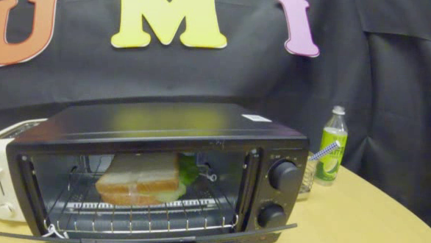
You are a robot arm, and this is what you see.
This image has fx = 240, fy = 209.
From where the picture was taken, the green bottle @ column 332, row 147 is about 0.478 meters away.
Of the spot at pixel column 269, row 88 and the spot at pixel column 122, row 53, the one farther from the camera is the spot at pixel column 269, row 88.
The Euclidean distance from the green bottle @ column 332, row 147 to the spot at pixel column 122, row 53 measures 0.627 meters.
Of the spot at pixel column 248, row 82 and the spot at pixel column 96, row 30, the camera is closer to the spot at pixel column 96, row 30.
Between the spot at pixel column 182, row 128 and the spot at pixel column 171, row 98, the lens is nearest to the spot at pixel column 182, row 128.
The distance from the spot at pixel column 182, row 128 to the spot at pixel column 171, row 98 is 0.466 meters.
